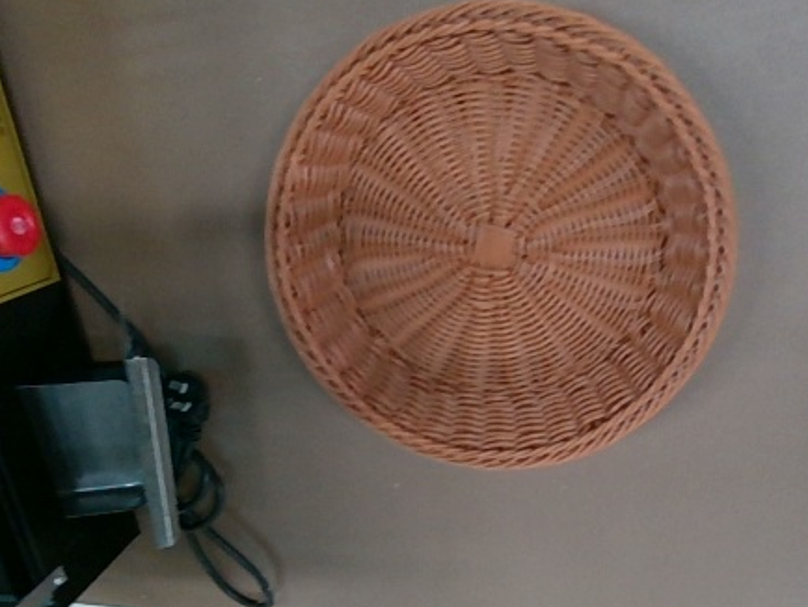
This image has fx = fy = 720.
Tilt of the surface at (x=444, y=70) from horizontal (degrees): 58
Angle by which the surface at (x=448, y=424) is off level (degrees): 56
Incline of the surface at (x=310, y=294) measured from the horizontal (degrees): 58
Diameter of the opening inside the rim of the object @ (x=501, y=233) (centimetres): 27.5
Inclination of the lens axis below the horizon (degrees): 70
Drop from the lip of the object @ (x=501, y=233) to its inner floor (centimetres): 4.8
